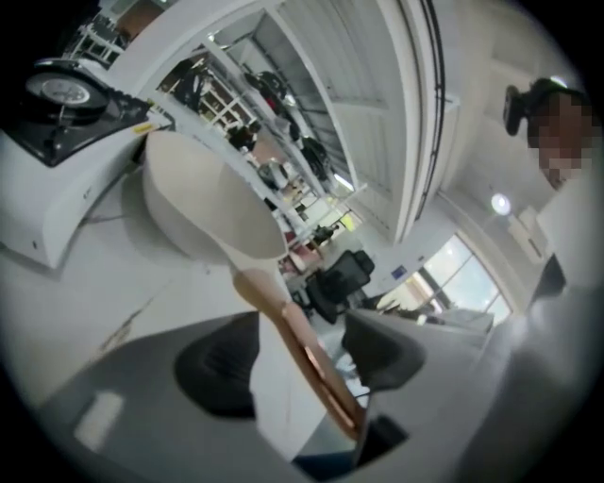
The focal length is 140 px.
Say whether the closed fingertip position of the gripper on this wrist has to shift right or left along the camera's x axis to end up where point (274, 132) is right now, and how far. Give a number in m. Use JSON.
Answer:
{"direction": "left", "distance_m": 0.277}

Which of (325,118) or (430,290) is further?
(430,290)

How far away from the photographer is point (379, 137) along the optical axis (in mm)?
1788

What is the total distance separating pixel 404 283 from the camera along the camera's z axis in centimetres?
359.2

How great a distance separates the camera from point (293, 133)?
0.88m

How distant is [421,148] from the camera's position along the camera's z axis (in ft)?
4.26

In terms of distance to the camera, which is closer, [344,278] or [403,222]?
[344,278]

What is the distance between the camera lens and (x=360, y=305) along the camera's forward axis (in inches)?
145.59

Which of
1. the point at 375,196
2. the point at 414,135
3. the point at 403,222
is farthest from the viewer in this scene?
the point at 375,196

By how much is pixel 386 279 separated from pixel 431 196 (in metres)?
3.13

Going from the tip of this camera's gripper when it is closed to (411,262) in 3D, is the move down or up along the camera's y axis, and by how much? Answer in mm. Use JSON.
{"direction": "down", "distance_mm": 569}

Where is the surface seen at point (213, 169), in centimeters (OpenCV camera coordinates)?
(-20.4, -16.6, 27.1)

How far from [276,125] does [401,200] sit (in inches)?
92.37

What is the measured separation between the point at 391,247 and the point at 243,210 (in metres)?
4.72

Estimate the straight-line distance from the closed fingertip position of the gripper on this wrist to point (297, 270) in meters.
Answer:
1.46

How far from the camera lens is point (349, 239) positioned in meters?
4.33

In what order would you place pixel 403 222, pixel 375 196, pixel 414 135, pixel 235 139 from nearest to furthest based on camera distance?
pixel 414 135, pixel 235 139, pixel 403 222, pixel 375 196

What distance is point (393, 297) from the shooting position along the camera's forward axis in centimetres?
358.6

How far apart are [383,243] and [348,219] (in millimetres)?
1674

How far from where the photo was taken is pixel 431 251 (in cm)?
341.3

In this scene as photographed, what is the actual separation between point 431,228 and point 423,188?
2655mm

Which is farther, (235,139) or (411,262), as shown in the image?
(411,262)

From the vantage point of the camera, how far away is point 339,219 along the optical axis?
5324 millimetres

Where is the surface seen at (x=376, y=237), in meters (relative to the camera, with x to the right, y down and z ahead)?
(2.412, -0.153, 4.393)

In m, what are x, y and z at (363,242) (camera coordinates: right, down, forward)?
(2.016, 0.035, 4.506)

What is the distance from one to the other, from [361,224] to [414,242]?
185.7cm

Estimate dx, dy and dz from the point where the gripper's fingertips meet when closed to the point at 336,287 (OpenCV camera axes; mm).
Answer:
(399, 505, 1561)
